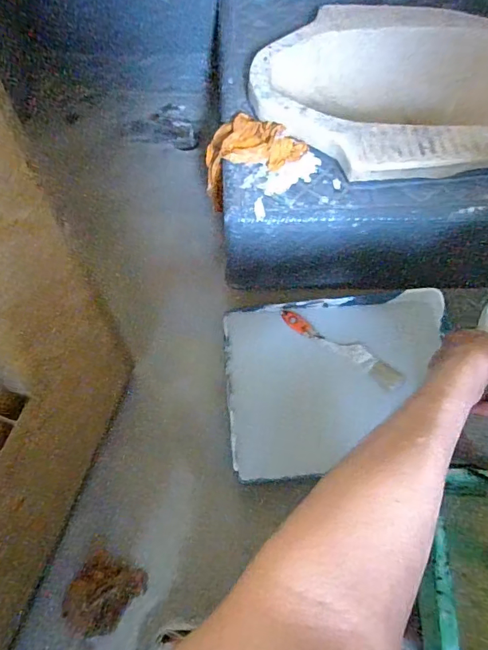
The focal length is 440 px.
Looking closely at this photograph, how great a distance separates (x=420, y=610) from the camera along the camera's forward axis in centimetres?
58.4

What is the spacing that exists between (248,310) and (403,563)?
0.526 meters

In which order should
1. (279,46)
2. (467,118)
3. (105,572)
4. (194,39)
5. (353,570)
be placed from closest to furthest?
(353,570), (105,572), (279,46), (467,118), (194,39)

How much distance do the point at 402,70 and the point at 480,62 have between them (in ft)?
0.431

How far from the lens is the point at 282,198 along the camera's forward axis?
65.9cm

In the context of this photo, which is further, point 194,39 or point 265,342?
point 194,39

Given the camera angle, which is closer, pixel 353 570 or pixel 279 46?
pixel 353 570

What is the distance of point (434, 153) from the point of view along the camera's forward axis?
641mm

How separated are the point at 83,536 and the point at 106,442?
0.130m

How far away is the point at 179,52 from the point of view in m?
0.976

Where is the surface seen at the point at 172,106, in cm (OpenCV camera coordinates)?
(-16.5, -50.8, 102.4)

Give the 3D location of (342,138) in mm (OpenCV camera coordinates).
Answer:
(147, -278, 657)

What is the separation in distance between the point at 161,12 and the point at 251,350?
75.2 centimetres

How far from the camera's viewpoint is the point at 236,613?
0.621 ft

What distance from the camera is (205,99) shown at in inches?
40.49

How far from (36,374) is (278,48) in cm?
64.9

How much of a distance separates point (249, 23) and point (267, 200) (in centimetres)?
49.7

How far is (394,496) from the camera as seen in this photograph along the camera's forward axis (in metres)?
0.241

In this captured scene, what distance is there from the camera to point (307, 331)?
730mm

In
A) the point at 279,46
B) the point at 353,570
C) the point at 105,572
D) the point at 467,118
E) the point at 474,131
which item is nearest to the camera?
the point at 353,570

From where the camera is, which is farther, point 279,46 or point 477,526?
point 279,46

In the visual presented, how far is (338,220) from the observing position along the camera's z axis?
2.182ft

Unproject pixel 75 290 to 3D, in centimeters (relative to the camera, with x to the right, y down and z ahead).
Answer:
(-17.4, -3.6, 45.7)
